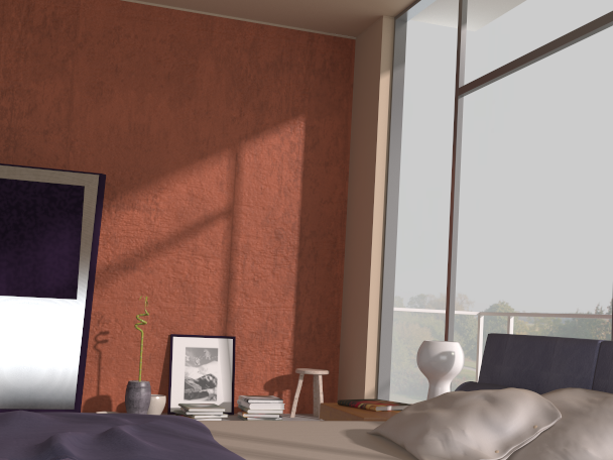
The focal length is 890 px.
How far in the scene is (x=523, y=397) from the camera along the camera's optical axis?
2.75 m

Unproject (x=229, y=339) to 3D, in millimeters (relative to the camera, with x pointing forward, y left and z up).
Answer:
(6480, 551, -788)

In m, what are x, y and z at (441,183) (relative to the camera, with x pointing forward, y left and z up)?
(23.60, -3.58, 1.25)

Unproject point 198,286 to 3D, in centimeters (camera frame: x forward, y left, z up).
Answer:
(646, 77, -41)

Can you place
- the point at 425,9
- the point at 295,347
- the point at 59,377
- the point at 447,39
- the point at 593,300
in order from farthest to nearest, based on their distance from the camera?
the point at 447,39
the point at 593,300
the point at 295,347
the point at 425,9
the point at 59,377

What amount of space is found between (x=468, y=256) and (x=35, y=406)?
1843cm

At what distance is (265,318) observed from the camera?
6.59 meters

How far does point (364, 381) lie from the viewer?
243 inches

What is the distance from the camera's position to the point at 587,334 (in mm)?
21697

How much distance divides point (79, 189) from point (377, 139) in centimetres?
204

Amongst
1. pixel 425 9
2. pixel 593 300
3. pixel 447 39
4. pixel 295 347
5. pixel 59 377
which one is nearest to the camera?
pixel 59 377

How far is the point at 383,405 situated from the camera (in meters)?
4.20

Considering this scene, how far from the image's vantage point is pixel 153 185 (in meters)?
6.43

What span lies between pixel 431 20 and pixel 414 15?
0.22 meters

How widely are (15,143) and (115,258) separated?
1.00 meters

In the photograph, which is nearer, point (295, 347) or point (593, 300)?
point (295, 347)

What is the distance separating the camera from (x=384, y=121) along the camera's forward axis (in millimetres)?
6347

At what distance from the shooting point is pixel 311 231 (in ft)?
22.1

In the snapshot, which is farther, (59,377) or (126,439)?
(59,377)

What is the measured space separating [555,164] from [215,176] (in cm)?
1743

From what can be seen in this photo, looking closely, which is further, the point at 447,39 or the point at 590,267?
the point at 447,39

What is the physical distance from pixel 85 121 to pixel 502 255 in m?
17.7

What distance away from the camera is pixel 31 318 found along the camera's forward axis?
18.7 feet
